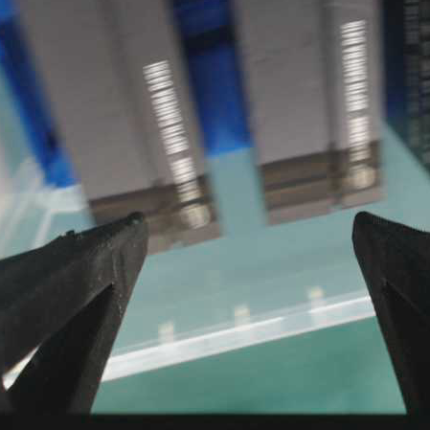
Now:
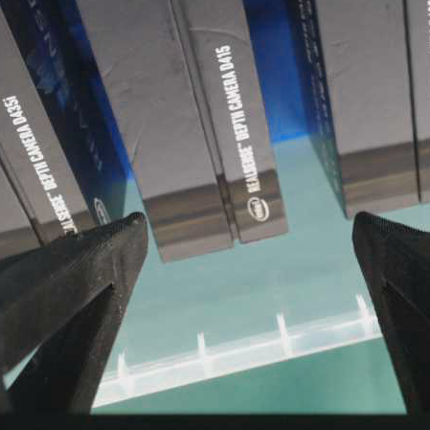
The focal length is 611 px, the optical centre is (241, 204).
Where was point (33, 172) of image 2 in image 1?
[164, 131]
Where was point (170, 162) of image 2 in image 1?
[291, 126]
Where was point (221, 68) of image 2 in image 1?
[345, 43]
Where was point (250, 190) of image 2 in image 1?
[357, 156]
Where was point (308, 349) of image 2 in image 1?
hidden
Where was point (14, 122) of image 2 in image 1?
[156, 82]
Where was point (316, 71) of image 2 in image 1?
[421, 50]
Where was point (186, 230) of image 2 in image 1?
[295, 192]
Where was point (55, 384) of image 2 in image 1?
on the gripper
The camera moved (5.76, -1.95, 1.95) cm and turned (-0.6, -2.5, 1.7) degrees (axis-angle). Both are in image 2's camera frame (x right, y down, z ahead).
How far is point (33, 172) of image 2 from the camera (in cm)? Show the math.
Match in image 1: (164, 131)
Lens distortion: small
Corrected for the turn = (164, 131) rotated by (0.6, 2.5, -1.7) degrees = (189, 127)
Parallax in x = 189 − 33 = 156 px
Pixels from centre = 189 − 241 = -52 px
Depth = (focal length × move right − pixels from centre × move ahead) / parallax = (611 × 5.76 − (-52) × 1.95) / 156 = (3519.36 − (-101.4)) / 156 = 3620.76 / 156 = 23.2 cm
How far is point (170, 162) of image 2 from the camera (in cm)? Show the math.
Match in image 1: (291, 126)
Lens distortion: small
Corrected for the turn = (291, 126) rotated by (0.6, 2.5, -1.7) degrees = (316, 117)
Parallax in x = 316 − 170 = 146 px
Pixels from centre = 316 − 241 = 75 px
Depth = (focal length × move right − pixels from centre × move ahead) / parallax = (611 × 5.76 − 75 × 1.95) / 146 = (3519.36 − 146.25) / 146 = 3373.11 / 146 = 23.1 cm
